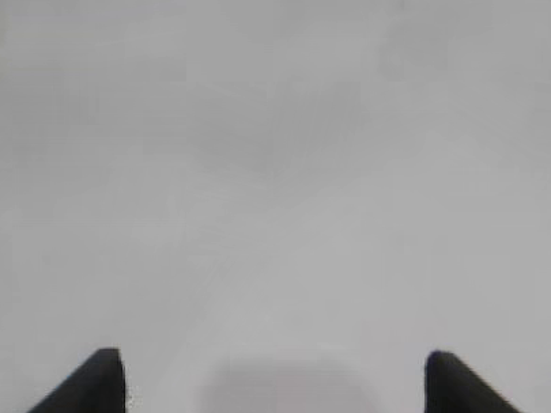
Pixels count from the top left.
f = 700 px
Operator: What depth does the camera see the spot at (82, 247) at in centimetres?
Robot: The camera is 37.4 centimeters from the spot at (82, 247).
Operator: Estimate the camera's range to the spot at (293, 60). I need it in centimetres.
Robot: 40.7 centimeters, roughly.
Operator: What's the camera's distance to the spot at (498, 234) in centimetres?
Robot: 37.9 centimeters.
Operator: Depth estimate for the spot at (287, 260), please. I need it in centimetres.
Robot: The spot at (287, 260) sits about 37.3 centimeters away.
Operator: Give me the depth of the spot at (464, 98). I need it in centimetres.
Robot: Close to 40.2 centimeters.
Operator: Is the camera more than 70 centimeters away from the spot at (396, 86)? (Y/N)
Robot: N
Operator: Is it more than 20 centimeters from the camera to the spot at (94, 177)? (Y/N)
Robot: Y
